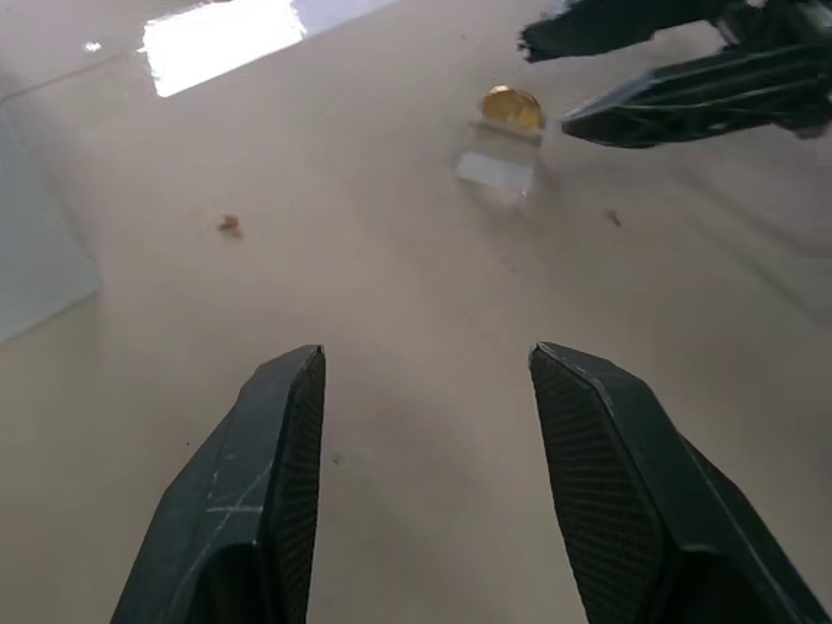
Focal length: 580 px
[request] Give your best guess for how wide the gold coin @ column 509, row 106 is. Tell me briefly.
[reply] Something like 1.5 centimeters.
